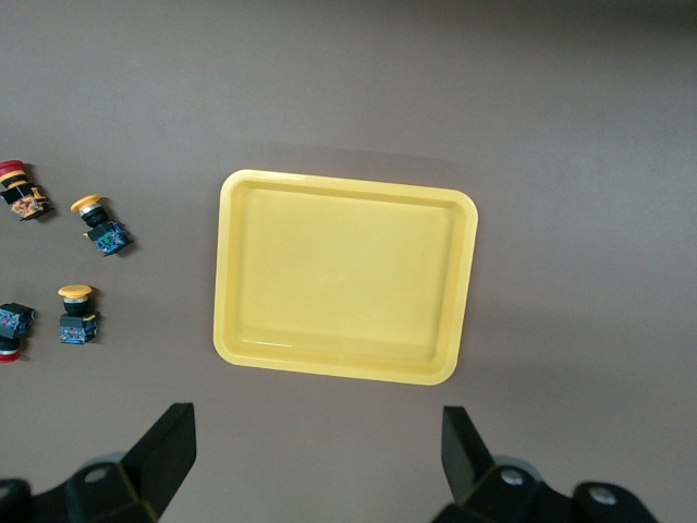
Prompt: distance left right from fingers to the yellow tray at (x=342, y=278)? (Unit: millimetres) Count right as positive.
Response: 3

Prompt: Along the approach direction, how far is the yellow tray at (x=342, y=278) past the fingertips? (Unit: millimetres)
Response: 423

